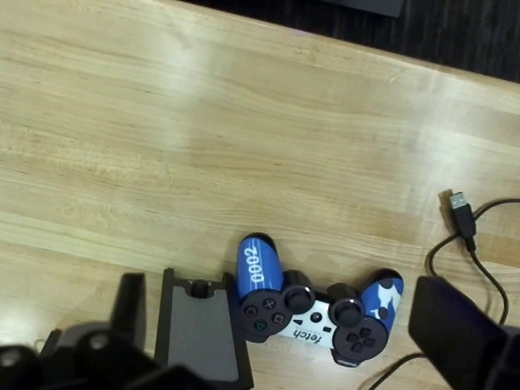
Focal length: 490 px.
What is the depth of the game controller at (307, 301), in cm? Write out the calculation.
Real size: about 14.2 cm
Opposite edges: (237, 282), (392, 325)
Apparent size = sqrt((392 - 237)^2 + (325 - 282)^2) = 161 px
Depth = focal length * real size / apparent size = 490 * 14.2 / 161 = 43.2 cm
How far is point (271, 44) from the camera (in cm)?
41.3
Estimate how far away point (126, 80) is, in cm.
42.1
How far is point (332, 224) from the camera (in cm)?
45.2
